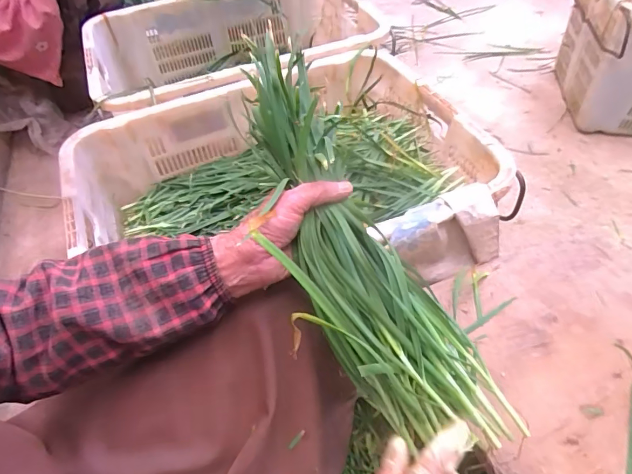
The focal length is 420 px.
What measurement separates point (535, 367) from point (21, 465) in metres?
0.547

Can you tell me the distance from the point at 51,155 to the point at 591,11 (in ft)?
5.342

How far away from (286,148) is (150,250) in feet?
0.518

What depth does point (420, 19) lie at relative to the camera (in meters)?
1.757

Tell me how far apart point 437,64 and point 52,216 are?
135.9cm

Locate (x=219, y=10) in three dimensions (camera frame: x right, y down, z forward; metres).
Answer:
(-0.264, -0.619, 1.137)

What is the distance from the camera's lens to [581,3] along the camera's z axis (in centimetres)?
120.1

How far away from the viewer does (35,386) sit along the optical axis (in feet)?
1.183

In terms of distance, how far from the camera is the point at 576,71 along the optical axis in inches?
50.24

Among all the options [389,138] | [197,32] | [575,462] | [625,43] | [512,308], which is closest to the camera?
[575,462]

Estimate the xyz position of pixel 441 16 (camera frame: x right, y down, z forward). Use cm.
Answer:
(52.5, -92.2, 174.4)

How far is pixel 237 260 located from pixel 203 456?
0.644 ft

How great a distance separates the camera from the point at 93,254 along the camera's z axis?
0.377 metres

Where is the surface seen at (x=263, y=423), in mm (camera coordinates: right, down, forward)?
(-52, 184, 411)

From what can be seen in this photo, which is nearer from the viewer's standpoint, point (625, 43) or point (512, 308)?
point (512, 308)

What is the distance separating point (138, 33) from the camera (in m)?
1.179

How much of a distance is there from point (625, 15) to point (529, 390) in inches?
37.69

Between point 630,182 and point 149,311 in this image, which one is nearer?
point 149,311

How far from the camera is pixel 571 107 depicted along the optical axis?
127.3 cm

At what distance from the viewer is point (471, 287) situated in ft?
2.031

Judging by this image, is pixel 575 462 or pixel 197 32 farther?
pixel 197 32

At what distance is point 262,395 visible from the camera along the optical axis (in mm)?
422

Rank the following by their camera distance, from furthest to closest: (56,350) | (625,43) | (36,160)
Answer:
(36,160), (625,43), (56,350)
